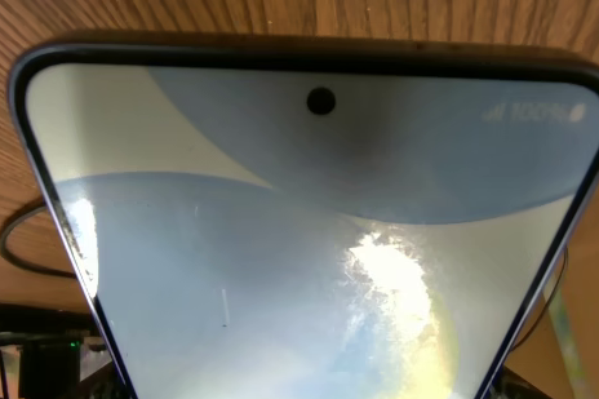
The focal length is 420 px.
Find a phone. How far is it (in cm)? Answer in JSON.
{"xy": [318, 193], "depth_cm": 6.1}
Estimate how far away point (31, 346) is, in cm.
44.8
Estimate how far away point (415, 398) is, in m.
0.085
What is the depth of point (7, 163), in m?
0.181
